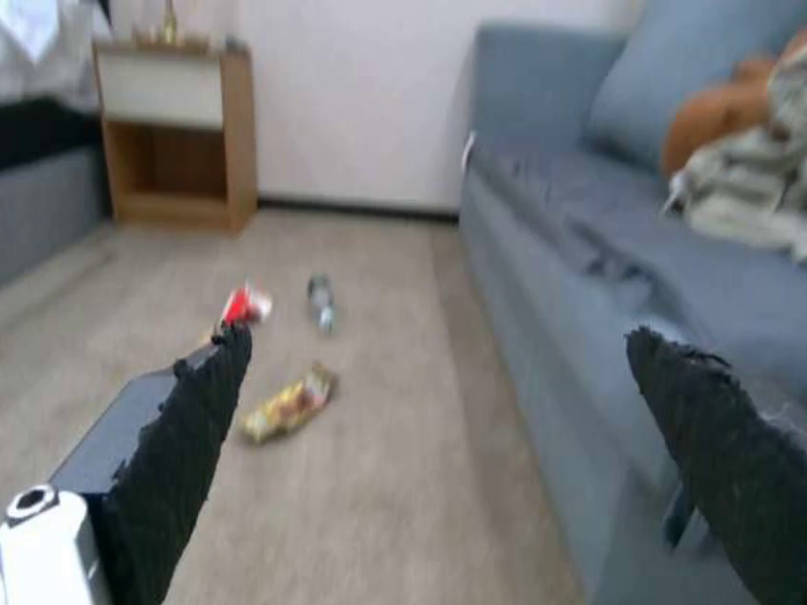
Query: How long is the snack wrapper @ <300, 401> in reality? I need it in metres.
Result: That's around 0.203 metres.
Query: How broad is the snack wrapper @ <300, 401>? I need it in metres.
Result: That'd be about 0.072 metres.
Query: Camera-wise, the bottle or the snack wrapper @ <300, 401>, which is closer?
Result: The closer one is the snack wrapper.
